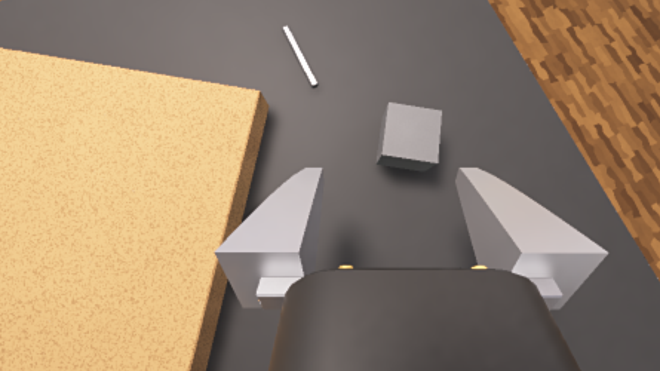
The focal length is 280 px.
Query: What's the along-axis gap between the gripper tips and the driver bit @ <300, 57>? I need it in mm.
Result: 99
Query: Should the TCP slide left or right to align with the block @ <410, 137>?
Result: right
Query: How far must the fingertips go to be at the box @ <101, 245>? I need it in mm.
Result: 149
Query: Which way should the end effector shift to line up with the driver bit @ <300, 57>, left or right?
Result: left
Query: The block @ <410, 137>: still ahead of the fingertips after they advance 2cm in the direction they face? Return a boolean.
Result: True
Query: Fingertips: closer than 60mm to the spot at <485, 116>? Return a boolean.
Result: False
